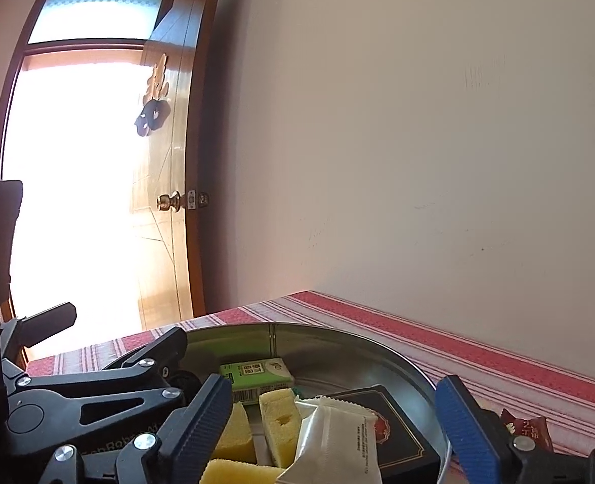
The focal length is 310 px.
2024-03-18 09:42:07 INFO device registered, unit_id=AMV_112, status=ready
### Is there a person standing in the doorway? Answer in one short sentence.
No, nobody is standing in the doorway.

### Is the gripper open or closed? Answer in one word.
Open

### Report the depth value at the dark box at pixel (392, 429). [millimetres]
151

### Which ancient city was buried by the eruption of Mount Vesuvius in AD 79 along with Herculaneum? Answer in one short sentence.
Pompeii was buried by that eruption along with Herculaneum.

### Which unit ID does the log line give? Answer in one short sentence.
The unit ID is AMV_112.

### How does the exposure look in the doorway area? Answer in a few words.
Overexposed, almost pure white.

